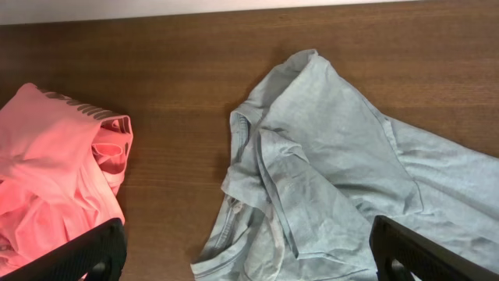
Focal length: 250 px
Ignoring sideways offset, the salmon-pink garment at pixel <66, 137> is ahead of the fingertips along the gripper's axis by 189 mm.
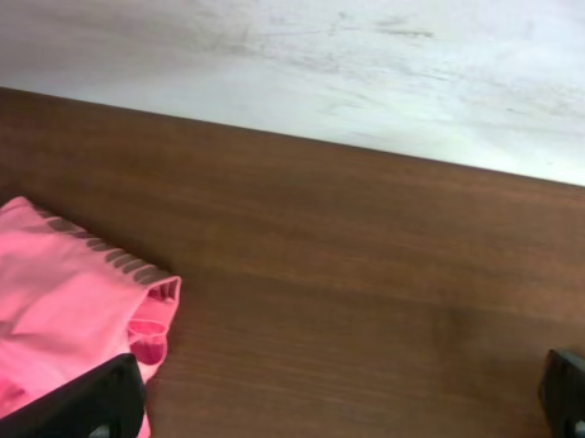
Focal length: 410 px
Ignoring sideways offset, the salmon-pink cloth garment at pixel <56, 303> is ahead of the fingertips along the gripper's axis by 181 mm.
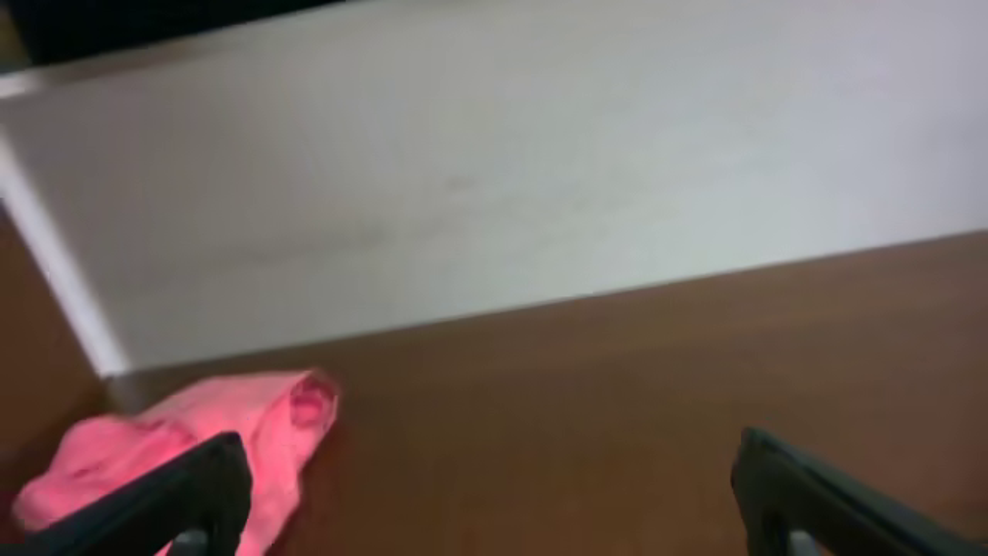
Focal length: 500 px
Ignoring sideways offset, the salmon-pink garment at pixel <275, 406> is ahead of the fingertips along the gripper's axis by 262 mm.
